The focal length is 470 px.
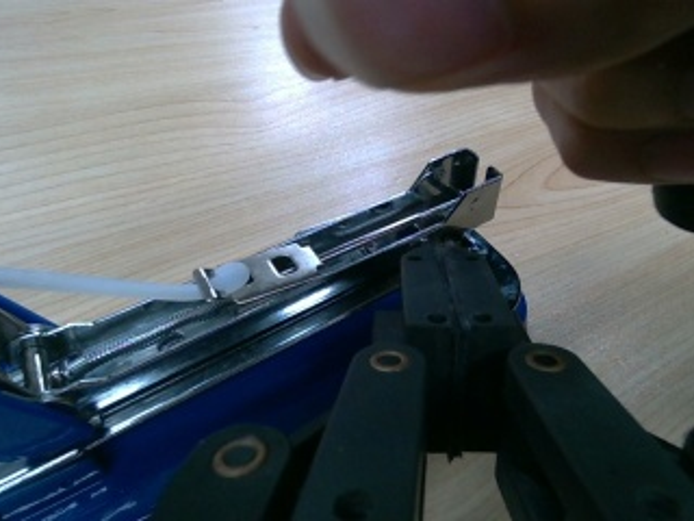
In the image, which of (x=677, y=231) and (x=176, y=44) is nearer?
(x=677, y=231)

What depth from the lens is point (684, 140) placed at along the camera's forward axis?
6.5 cm

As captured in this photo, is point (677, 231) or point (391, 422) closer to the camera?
point (391, 422)

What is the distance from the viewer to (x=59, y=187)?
0.178m

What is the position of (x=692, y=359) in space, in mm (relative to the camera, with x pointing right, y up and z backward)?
(96, -27, -121)

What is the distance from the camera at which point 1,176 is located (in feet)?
0.598

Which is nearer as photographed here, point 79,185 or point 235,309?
point 235,309

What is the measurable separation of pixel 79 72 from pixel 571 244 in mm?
245

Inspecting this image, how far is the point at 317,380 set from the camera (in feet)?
0.300

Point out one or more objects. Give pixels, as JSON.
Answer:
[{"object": "white pusher rod", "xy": [59, 285]}]

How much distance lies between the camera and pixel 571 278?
144 millimetres

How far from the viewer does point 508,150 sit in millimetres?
199

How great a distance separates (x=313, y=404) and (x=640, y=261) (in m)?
0.123

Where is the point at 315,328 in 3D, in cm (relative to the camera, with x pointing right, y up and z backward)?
(-0.6, -1.3, -8.8)

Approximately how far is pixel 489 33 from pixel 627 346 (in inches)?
4.65

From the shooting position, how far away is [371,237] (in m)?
0.096

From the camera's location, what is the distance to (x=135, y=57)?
10.37 inches

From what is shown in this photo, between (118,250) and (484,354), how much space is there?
0.125 metres
